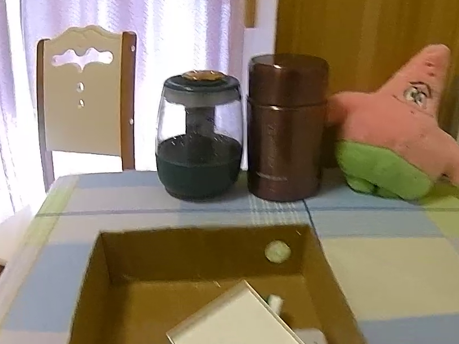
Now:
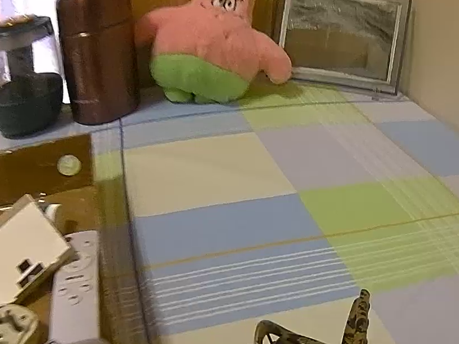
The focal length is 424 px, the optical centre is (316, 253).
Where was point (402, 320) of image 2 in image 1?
out of view
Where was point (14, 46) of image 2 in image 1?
[199, 103]
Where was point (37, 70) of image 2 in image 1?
[218, 133]
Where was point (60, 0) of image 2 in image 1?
[254, 64]
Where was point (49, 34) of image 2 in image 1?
[238, 98]
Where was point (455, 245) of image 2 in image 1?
out of view
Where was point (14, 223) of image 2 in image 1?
[231, 311]
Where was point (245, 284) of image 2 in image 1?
out of view
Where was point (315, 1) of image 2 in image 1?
out of view
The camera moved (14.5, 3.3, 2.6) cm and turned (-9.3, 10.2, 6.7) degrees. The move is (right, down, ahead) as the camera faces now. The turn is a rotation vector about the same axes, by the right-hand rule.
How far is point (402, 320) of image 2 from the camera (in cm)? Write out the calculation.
In image 1: out of view, so can't triangulate
Estimated depth ≈ 32.8 cm
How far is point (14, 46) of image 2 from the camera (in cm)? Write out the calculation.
In image 1: (199, 103)
Lens distortion: too large to triangulate
Estimated depth ≈ 40.6 cm
